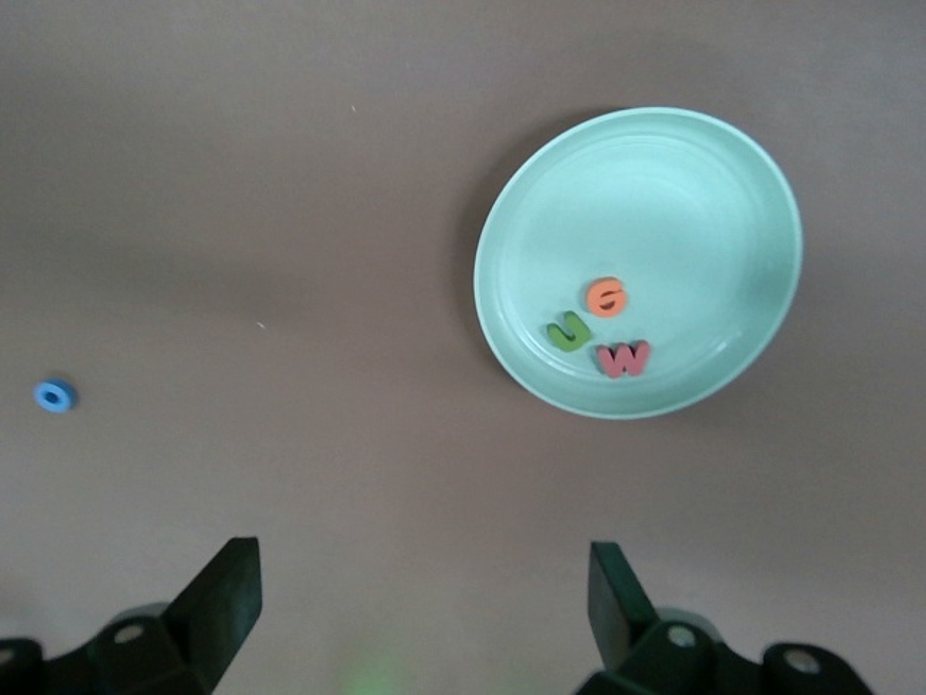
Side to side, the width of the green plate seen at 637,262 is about 20 centimetres.
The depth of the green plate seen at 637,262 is 36 centimetres.
